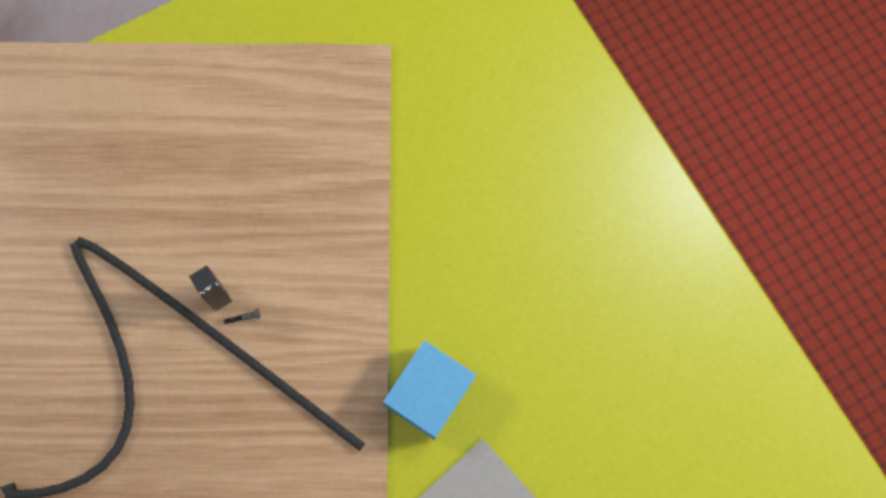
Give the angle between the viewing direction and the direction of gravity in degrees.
14 degrees
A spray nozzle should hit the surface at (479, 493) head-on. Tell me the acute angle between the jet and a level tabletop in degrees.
90 degrees
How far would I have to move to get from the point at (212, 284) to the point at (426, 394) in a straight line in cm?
13.4 centimeters
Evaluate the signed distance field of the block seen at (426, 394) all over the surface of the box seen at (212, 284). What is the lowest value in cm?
10.9 centimeters
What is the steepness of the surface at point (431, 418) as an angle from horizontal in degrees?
0 degrees
